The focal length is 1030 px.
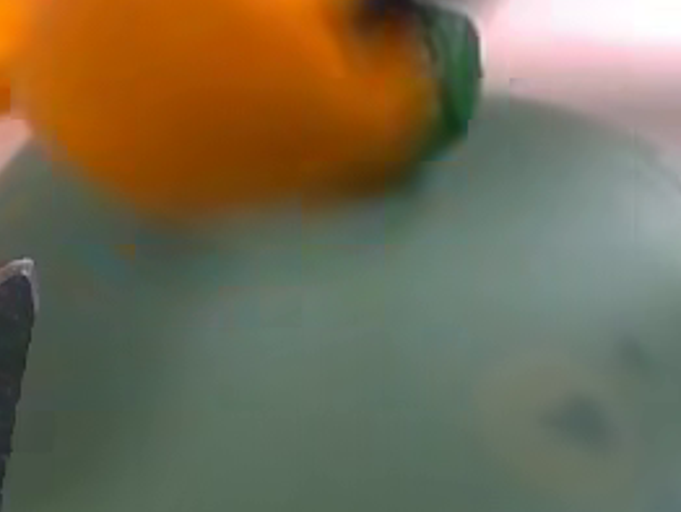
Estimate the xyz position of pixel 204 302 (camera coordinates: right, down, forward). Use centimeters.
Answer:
(-3.3, 1.1, 24.5)

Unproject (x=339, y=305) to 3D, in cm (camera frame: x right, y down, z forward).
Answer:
(0.0, 1.2, 25.0)

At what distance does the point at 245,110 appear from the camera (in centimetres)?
15.3

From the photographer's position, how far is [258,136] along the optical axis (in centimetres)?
15.6

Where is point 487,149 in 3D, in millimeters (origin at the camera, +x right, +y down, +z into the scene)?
(45, -33, 317)

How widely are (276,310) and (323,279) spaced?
0.02 m

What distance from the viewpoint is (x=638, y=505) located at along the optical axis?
0.686 ft

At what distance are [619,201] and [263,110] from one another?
175mm

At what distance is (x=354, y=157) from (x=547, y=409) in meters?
0.09

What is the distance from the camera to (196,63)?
0.493ft

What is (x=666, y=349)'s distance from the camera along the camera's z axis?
0.815 ft

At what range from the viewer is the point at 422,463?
21.2 cm

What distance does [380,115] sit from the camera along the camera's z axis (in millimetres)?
159

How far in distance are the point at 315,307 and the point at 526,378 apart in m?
0.05

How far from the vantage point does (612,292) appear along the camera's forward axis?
26.5 cm

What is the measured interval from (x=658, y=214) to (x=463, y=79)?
7.2 centimetres

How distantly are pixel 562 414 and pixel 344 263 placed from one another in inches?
2.68

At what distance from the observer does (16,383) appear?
9.6 centimetres
